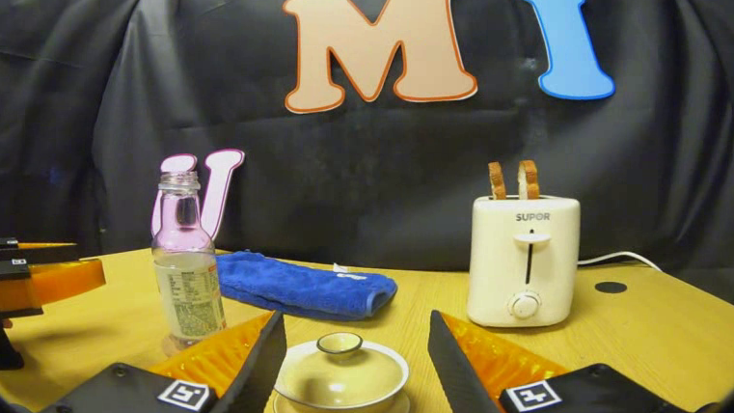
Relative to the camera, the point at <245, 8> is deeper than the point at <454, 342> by 50.1 cm.
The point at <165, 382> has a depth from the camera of 6.6 cm.
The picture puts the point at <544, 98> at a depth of 47.8 cm.
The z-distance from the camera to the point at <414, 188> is 59.8 cm.
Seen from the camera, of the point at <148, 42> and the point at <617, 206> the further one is the point at <148, 42>.
